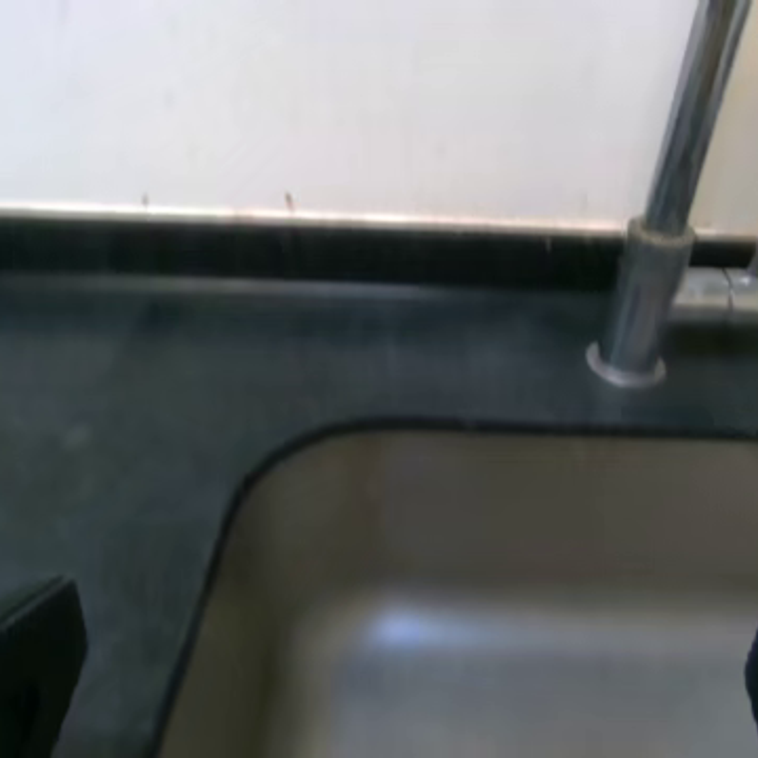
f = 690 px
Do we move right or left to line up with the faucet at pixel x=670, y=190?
Right.
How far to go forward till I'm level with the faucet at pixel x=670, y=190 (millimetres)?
302 mm.
